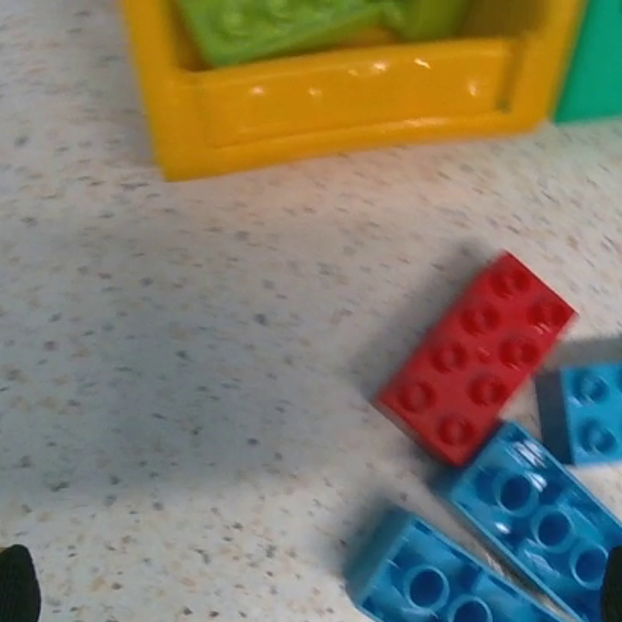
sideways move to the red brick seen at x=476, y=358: 4.8 cm right.
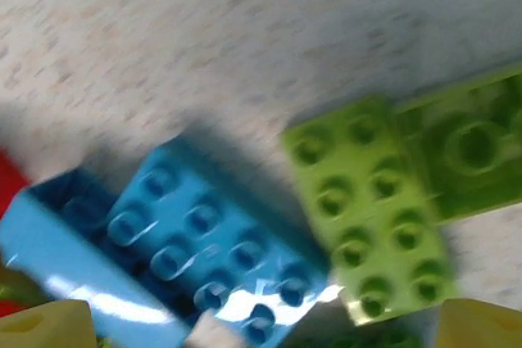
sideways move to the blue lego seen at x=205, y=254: 1.6 cm left.
